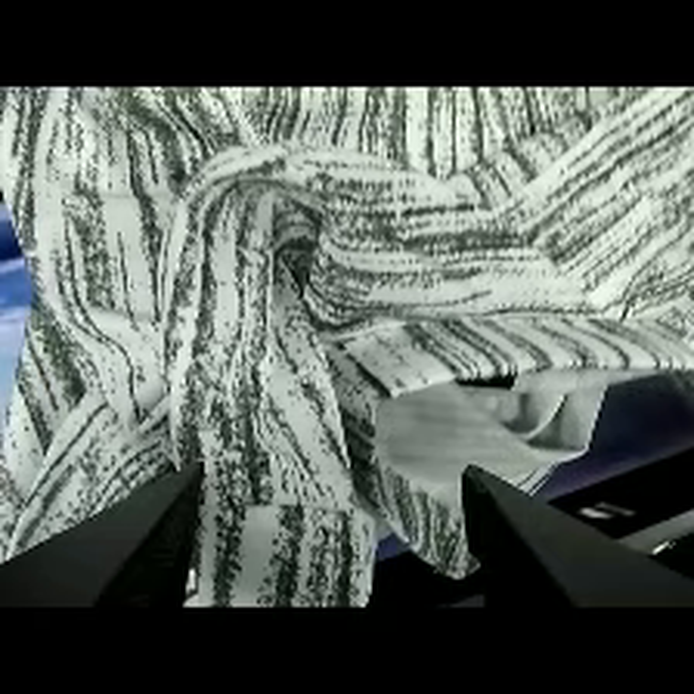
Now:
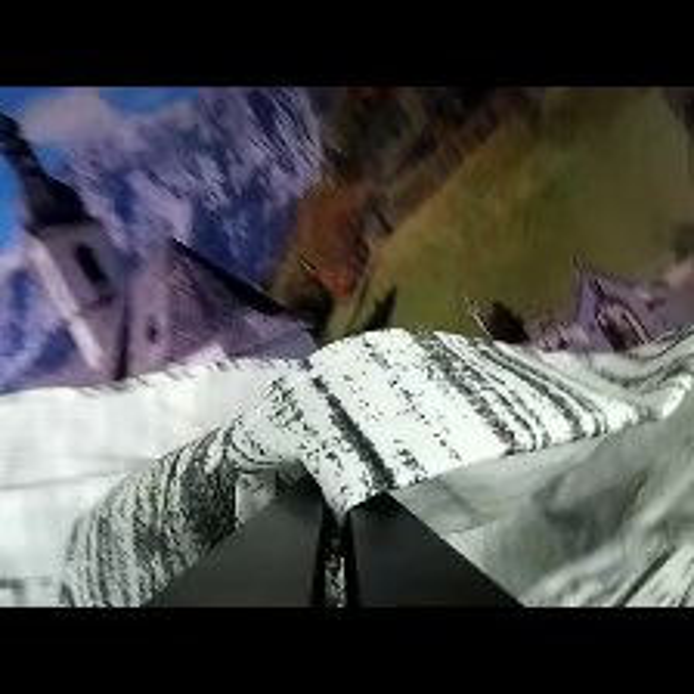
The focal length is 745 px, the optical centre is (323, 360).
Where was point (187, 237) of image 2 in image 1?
out of view
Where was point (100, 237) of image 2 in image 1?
out of view
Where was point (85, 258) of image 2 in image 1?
out of view
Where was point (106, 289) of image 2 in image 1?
out of view
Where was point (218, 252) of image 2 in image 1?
out of view
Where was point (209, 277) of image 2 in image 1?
out of view
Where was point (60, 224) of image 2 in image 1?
out of view
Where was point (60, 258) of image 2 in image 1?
out of view
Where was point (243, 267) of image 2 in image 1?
out of view
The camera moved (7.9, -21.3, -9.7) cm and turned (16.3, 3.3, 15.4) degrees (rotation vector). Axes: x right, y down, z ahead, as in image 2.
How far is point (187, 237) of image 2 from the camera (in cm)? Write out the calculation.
Match in image 1: out of view, so can't triangulate
Depth by eye ≈ 57.2 cm
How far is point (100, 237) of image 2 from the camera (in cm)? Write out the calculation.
Match in image 1: out of view, so can't triangulate
Depth by eye ≈ 54.9 cm
